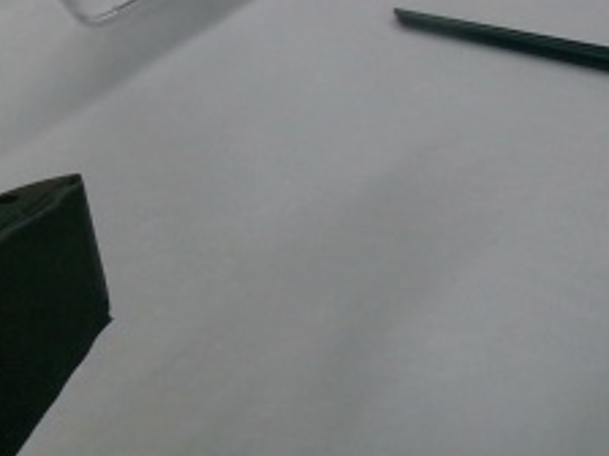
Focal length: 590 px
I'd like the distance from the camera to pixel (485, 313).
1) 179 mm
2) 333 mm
1)
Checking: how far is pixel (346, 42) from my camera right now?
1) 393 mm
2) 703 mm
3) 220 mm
3)
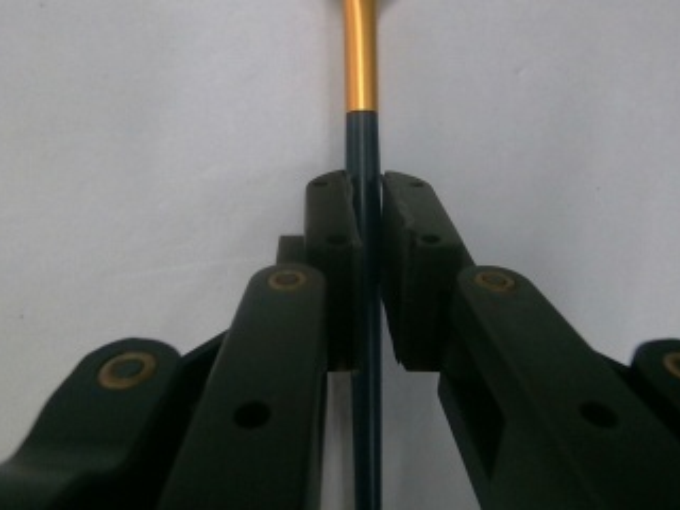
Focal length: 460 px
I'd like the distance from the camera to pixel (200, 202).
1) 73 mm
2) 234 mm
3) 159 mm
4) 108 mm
4)
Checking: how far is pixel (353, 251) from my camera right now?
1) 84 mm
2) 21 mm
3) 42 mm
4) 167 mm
1)
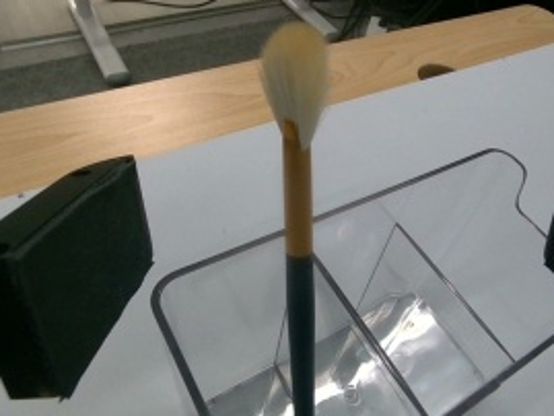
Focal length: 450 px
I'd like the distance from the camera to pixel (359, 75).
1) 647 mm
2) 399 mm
2)
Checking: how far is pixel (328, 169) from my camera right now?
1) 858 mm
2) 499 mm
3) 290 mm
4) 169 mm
3)
